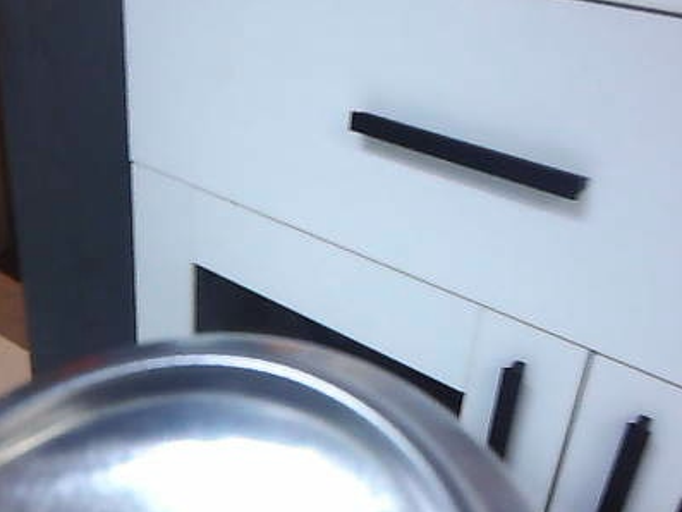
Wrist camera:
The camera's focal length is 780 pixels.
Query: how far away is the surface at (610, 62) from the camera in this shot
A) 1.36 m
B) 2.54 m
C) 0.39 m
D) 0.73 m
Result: C) 0.39 m
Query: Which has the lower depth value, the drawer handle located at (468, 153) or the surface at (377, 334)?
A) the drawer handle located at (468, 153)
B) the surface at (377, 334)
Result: A) the drawer handle located at (468, 153)
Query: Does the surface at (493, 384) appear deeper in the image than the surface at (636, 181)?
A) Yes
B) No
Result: A) Yes
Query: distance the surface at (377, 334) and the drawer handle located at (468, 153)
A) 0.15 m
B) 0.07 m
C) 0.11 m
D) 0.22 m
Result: A) 0.15 m
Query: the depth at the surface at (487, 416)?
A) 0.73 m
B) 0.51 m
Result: B) 0.51 m
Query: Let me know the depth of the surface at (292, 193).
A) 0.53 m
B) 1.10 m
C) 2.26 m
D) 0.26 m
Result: A) 0.53 m
